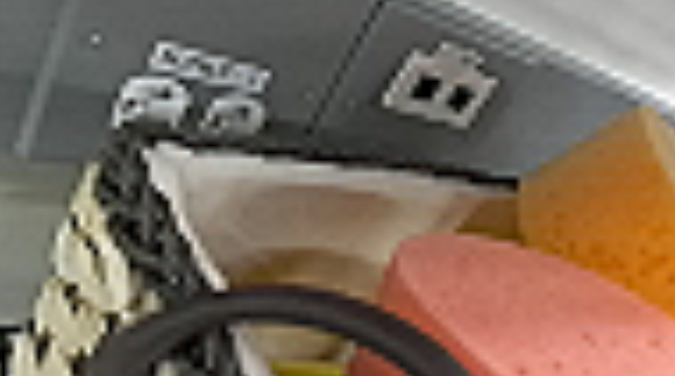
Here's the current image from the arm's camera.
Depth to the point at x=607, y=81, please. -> roughly 426 millimetres
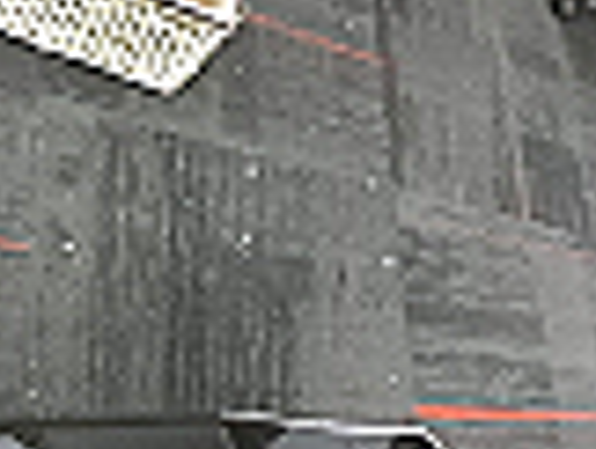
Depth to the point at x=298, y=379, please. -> roughly 942 millimetres
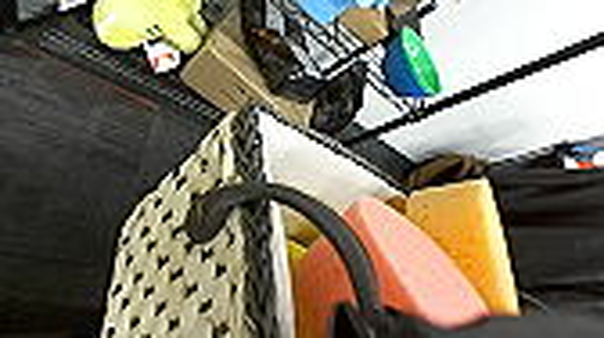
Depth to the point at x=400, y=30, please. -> roughly 683 millimetres
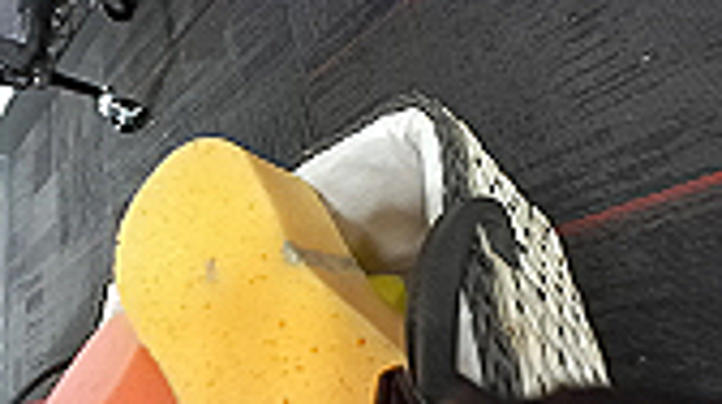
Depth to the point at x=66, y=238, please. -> roughly 1074 millimetres
